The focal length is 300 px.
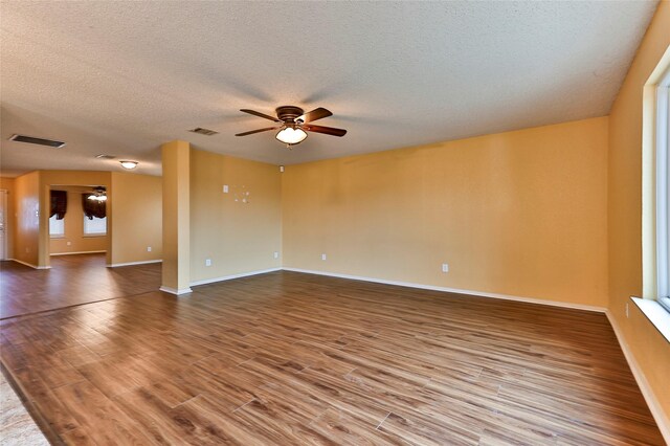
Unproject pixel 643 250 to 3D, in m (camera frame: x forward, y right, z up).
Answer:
(2.10, 2.16, -0.19)

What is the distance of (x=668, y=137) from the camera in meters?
1.99

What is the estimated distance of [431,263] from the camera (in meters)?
4.99

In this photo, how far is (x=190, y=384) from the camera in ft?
7.07

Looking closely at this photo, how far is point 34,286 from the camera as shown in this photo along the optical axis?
5.41 metres

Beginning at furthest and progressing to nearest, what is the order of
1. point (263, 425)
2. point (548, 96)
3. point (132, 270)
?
point (132, 270) > point (548, 96) > point (263, 425)

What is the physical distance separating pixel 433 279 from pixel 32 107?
5.63 meters

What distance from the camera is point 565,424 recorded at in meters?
1.71

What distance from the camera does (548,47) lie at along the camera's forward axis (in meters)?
2.19

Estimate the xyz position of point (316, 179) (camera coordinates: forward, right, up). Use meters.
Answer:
(6.48, -0.40, 0.94)

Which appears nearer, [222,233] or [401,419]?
[401,419]

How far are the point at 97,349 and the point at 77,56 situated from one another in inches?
97.1

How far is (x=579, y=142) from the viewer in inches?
150

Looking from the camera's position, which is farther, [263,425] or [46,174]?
[46,174]

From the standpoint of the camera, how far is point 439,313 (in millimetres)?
3762

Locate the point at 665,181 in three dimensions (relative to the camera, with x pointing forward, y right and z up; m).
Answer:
(2.00, 2.20, 0.28)

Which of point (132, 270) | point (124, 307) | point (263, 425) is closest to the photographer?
point (263, 425)

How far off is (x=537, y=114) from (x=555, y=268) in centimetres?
200

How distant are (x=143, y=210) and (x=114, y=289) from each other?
3753 millimetres

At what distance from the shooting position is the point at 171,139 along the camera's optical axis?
4660mm

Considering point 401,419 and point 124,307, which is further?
point 124,307

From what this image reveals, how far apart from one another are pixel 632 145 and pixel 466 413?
2.48 metres

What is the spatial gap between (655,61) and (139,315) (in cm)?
526
